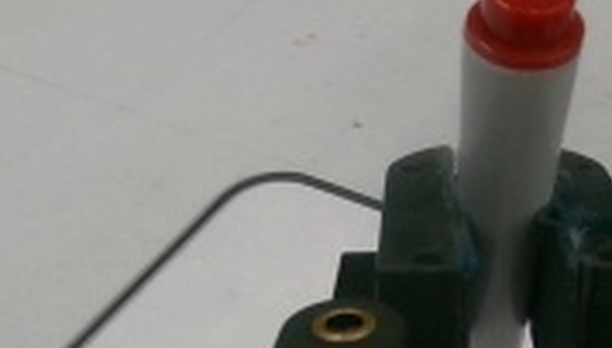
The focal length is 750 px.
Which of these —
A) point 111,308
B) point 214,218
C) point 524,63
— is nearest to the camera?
point 524,63

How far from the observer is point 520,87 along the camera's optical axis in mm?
82

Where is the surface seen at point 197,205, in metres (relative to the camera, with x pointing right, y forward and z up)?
(-0.031, 0.230, -0.010)

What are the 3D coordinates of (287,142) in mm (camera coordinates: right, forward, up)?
(-5, 248, 10)

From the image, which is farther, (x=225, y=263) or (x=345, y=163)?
(x=345, y=163)

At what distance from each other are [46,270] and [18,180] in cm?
4.1

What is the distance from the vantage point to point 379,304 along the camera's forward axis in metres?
0.08

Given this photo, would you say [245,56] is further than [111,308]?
Yes

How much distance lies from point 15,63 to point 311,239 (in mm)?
145

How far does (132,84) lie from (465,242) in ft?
0.69

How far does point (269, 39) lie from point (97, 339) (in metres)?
0.14

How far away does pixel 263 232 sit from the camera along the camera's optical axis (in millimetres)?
213

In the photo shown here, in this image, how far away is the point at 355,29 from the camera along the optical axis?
0.974 feet

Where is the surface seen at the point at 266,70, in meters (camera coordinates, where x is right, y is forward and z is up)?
(-0.013, 0.280, 0.036)

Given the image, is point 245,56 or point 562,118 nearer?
point 562,118

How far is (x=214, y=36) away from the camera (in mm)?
299

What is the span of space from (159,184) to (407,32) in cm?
11.4

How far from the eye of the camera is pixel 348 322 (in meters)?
0.08

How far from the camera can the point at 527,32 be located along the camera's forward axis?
0.08 meters

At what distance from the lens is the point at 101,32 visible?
30.7cm

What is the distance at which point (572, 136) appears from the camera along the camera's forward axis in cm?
23.8

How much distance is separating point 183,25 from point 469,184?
23.0 cm

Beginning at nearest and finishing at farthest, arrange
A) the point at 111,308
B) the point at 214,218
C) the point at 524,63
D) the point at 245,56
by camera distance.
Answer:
the point at 524,63
the point at 111,308
the point at 214,218
the point at 245,56
